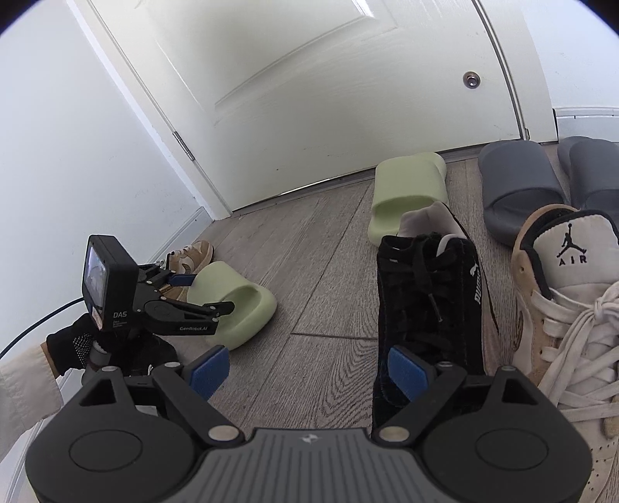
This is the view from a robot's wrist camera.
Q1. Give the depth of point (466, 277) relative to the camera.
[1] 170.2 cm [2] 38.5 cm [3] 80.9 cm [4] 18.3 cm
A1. 4

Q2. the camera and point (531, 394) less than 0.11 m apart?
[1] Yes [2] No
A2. 1

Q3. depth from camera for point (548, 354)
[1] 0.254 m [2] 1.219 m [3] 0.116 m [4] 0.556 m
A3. 3

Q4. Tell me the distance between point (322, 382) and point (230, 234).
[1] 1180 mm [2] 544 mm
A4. 2

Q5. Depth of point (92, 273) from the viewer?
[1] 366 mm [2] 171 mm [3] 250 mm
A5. 3

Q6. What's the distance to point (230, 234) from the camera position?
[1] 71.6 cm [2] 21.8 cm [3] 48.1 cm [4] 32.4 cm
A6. 1

